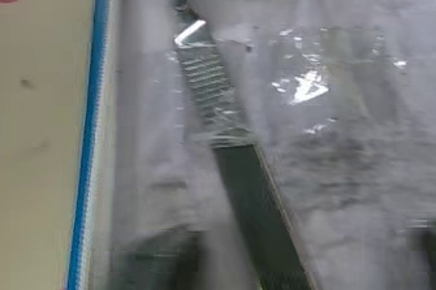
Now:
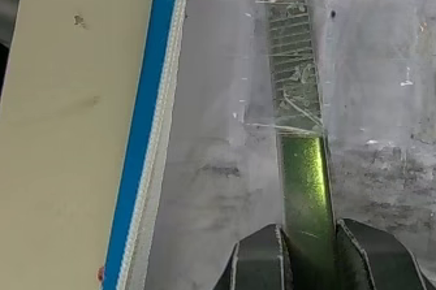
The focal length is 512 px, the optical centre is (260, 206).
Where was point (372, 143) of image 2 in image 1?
[309, 133]
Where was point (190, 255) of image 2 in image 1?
hidden
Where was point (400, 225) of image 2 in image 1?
[353, 200]
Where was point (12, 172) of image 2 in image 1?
out of view
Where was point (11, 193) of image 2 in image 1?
out of view
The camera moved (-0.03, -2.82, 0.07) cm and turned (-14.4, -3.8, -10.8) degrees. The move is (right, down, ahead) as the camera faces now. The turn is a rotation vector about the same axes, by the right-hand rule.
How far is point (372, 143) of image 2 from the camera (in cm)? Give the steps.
In image 1: (309, 133)
Lens distortion: small
With the camera's turn undone = (309, 133) rotated by (14.4, 3.8, 10.8) degrees = (375, 8)
Disparity in y = 8 - 143 = -135 px
Pixels from centre = 8 - 206 = -198 px
Depth = (focal length * move down - pixels from centre * move ahead) / disparity = (512 * (-2.82) - (-198) * 0.07) / (-135) = (-1443.84 - (-13.86)) / (-135) = -1429.98 / (-135) = 10.6 cm
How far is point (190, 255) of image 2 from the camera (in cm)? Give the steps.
In image 1: hidden, so can't triangulate
Estimated depth: about 10.3 cm
